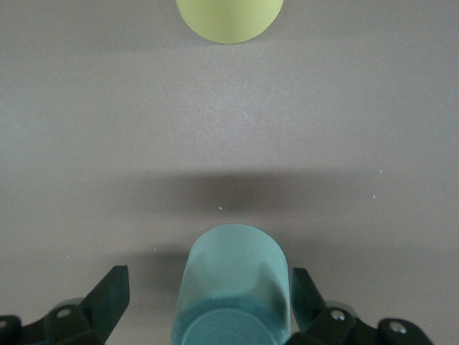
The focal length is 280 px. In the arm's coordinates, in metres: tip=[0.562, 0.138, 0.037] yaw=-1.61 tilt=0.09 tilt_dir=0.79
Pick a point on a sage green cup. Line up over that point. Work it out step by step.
Sage green cup: pixel (233, 288)
Going straight down, the gripper lands at: (213, 274)
Offset right in the picture ≈ 0.014 m
Offset up in the picture ≈ 0.010 m, after correcting for the viewing angle (in raw pixels, the point is below the landing spot)
Picture right, in the arm's axes = (cos(yaw), sin(yaw)) = (cos(-1.61), sin(-1.61)) = (-0.039, -0.999)
Picture up, in the arm's axes = (-sin(yaw), cos(yaw)) = (0.999, -0.039)
Move = offset right × picture right + offset up × picture up = 0.014 × (-0.039, -0.999) + 0.010 × (0.999, -0.039) = (0.009, -0.014) m
New position = tip + move = (0.562, 0.138) + (0.009, -0.014) = (0.571, 0.124) m
Length of the move = √(0.009² + (-0.014)²) = 0.017 m
Lined up before the move (within 0.02 m)? 0.017 < 0.02, so yes
